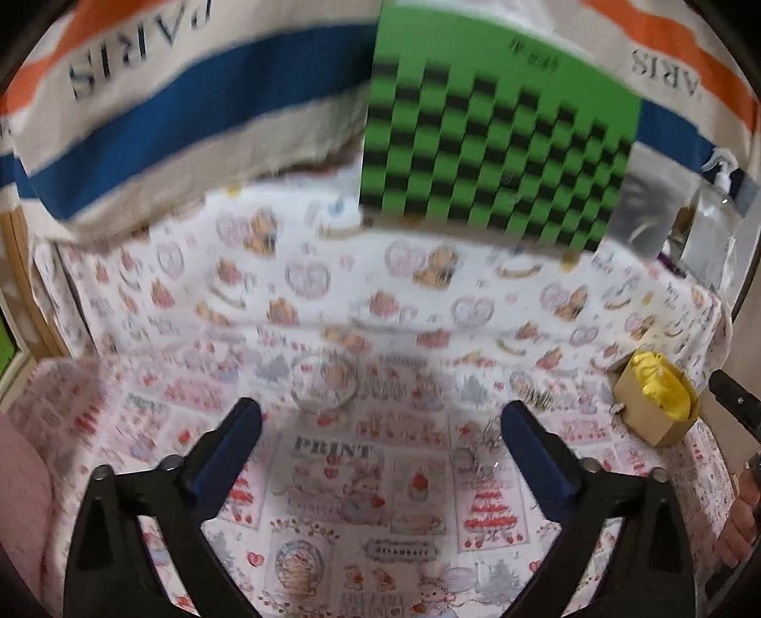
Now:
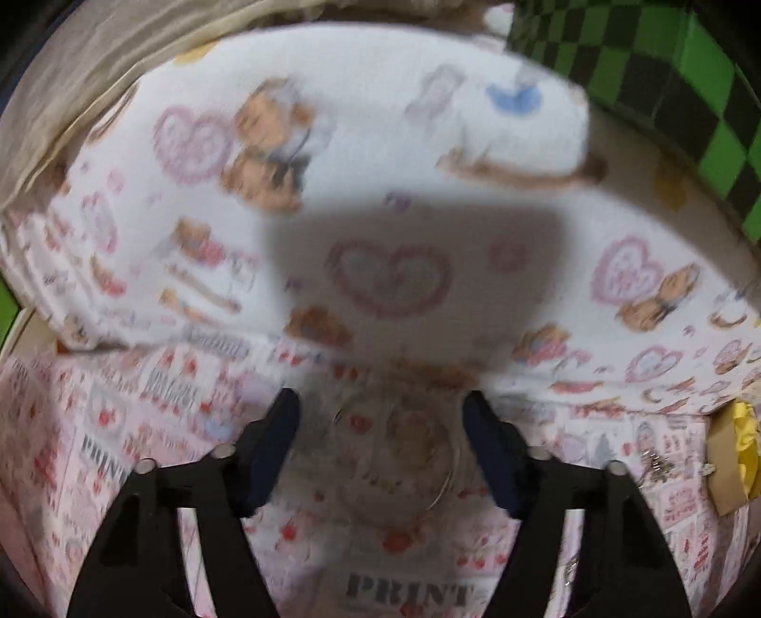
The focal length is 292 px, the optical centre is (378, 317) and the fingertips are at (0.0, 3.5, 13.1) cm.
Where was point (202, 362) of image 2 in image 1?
[218, 347]
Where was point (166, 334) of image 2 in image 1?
[193, 335]
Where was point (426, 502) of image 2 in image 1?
[341, 402]
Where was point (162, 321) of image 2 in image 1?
[192, 326]
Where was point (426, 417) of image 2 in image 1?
[343, 365]
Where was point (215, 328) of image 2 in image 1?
[226, 327]
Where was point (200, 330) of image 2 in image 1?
[215, 331]
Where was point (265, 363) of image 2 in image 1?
[254, 344]
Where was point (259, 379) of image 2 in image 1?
[251, 352]
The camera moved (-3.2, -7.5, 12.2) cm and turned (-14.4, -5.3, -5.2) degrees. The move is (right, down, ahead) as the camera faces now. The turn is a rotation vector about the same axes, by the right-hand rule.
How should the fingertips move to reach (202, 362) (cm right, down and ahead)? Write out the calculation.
In image 1: (218, 347)
Lens distortion: large, but it has little effect on this depth
Corrected for the turn = (218, 347) rotated by (14.4, 5.3, 5.2) degrees = (251, 260)
Disparity in y = 260 - 362 = -102 px
Pixels from centre = 260 - 317 = -57 px
Depth = (focal length * move down - pixels from centre * move ahead) / disparity = (292 * (-7.5) - (-57) * 12.2) / (-102) = (-2190 - (-695.4)) / (-102) = -1494.6 / (-102) = 14.7 cm
Right of the camera ~ -10.3 cm
Down from the camera ~ 2.7 cm
Offset = (right, down, depth) - fingertips = (-10.3, 2.7, 14.7) - (0.0, 3.5, 13.1) = (-10.3, -0.8, 1.6) cm
Between the fingers? no
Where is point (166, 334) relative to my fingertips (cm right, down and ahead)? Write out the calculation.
In image 1: (193, 335)
Lens distortion: large, but it has little effect on this depth
Corrected for the turn = (193, 335) rotated by (14.4, 5.3, 5.2) degrees = (228, 247)
Disparity in y = 247 - 334 = -87 px
Pixels from centre = 247 - 317 = -70 px
Depth = (focal length * move down - pixels from centre * move ahead) / disparity = (292 * (-7.5) - (-70) * 12.2) / (-87) = (-2190 - (-854)) / (-87) = -1336 / (-87) = 15.4 cm
Right of the camera ~ -13.9 cm
Down from the camera ~ 1.2 cm
Offset = (right, down, depth) - fingertips = (-13.9, 1.2, 15.4) - (0.0, 3.5, 13.1) = (-13.9, -2.3, 2.3) cm
Between the fingers? no
